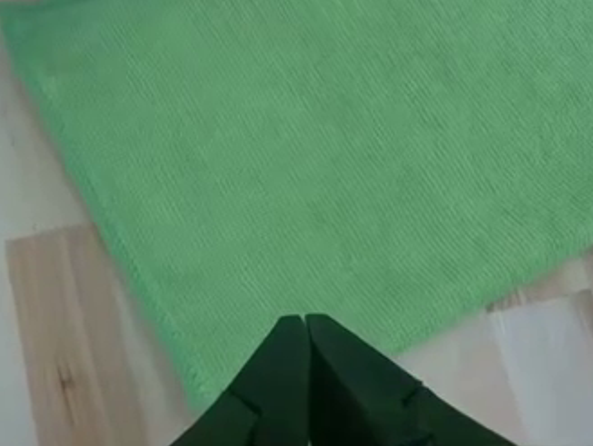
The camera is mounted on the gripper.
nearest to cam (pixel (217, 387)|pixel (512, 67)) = pixel (217, 387)
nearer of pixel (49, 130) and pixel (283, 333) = pixel (283, 333)
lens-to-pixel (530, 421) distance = 22.3 cm
